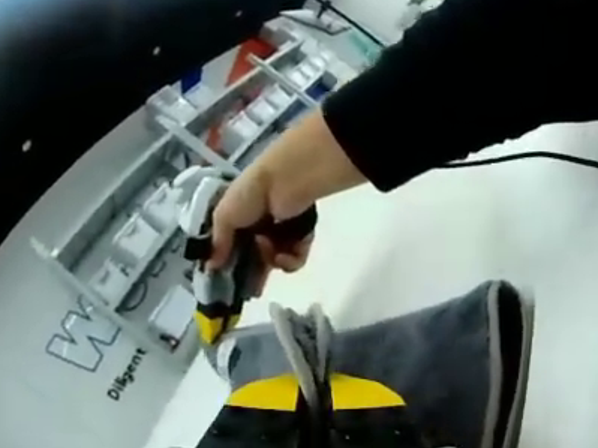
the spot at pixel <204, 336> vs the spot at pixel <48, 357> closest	The spot at pixel <204, 336>.
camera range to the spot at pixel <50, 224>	2.25 m.
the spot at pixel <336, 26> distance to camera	1.75 m.
